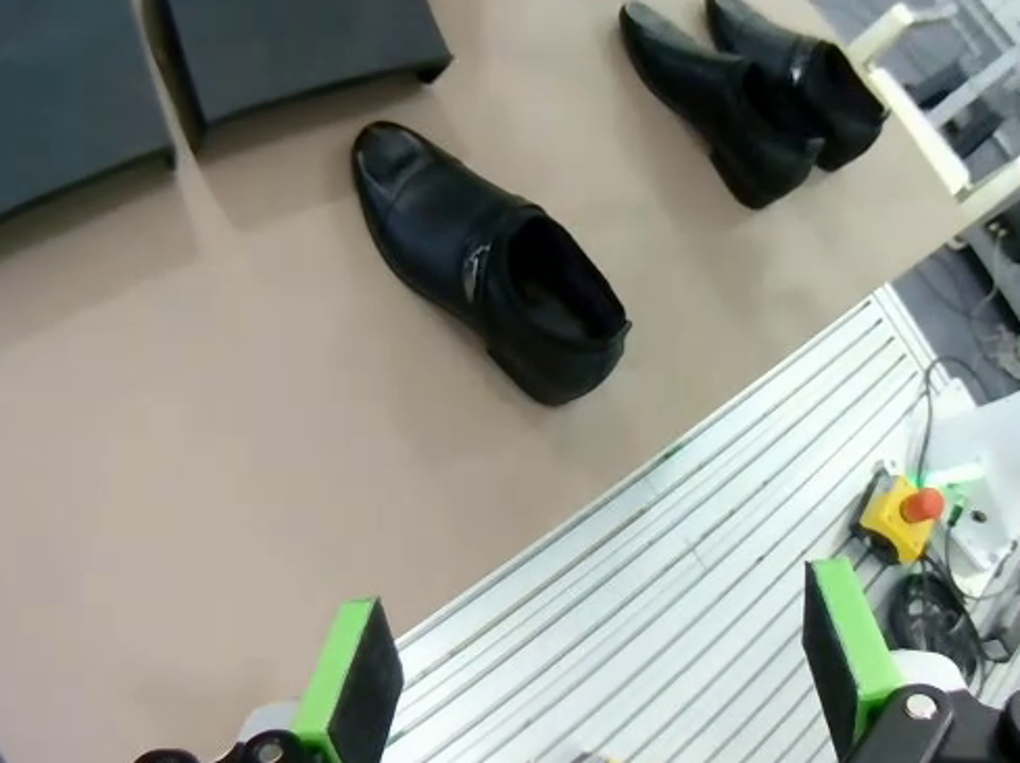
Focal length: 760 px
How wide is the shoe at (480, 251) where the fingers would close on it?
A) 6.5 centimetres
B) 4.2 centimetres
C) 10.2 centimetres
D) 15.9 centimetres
C
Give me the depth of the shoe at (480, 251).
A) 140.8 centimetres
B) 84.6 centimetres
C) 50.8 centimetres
C
